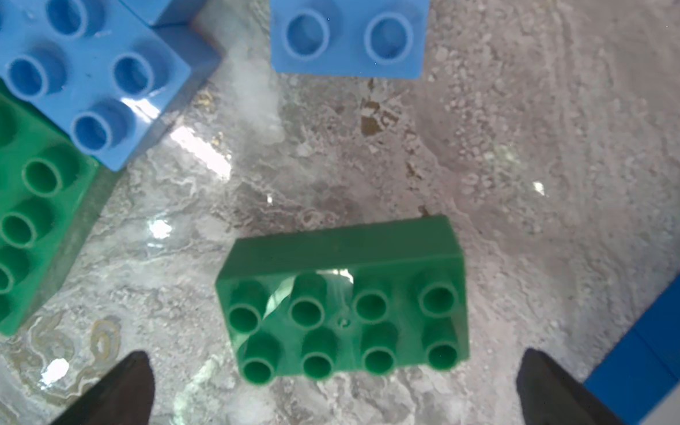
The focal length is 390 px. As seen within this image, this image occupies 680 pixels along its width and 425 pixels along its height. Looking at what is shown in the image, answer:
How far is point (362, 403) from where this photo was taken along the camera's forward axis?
0.484ft

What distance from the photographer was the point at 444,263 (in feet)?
0.318

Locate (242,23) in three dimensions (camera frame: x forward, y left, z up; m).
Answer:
(0.092, 0.024, 0.044)

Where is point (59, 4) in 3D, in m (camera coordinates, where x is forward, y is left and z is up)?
(0.071, 0.056, 0.039)

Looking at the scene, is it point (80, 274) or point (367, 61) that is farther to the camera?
point (80, 274)

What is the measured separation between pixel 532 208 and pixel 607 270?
0.101ft

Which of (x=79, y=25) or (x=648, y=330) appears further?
(x=648, y=330)

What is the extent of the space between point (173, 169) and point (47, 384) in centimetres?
10.0

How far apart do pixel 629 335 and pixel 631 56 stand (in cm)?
8.0

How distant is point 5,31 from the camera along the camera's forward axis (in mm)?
76

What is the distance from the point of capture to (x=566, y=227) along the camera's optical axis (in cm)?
11.4

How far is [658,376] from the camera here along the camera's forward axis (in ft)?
0.380

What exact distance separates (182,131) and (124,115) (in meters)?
0.022

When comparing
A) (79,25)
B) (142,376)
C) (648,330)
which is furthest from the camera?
(648,330)

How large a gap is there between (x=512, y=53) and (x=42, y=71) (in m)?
0.106

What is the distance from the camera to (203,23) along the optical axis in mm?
92

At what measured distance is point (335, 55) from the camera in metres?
0.077

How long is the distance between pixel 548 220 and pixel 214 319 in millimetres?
107

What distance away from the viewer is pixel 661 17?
0.291 feet

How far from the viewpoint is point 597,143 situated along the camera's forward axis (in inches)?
4.05

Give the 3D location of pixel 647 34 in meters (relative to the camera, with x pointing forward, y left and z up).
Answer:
(0.090, -0.074, 0.040)

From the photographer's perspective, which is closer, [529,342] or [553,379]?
[553,379]

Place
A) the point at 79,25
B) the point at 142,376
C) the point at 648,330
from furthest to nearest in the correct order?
1. the point at 648,330
2. the point at 142,376
3. the point at 79,25
